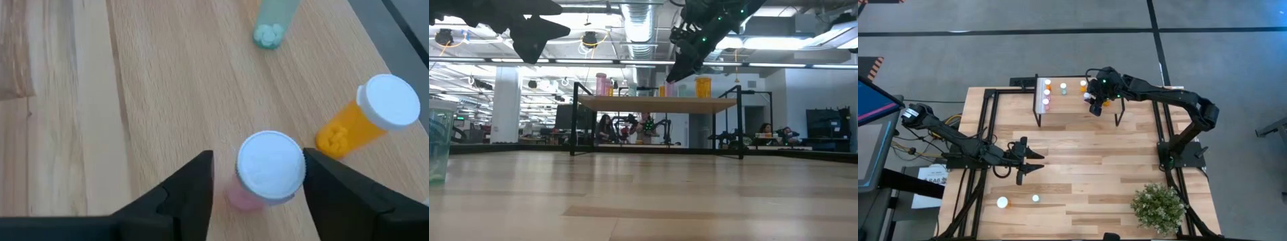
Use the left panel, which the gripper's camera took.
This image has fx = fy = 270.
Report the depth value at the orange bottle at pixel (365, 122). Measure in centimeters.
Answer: Roughly 12.2 centimeters from the viewpoint.
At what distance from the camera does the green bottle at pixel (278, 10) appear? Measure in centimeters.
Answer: 16.4 centimeters, roughly.
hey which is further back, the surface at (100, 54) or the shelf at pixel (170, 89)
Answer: It would be the surface at (100, 54).
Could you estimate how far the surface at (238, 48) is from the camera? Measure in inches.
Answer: The depth is 7.7 inches.
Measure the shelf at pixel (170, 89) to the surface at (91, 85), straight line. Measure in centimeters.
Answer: My estimate is 20.4 centimeters.
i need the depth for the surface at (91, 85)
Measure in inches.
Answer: Roughly 13.3 inches from the viewpoint.
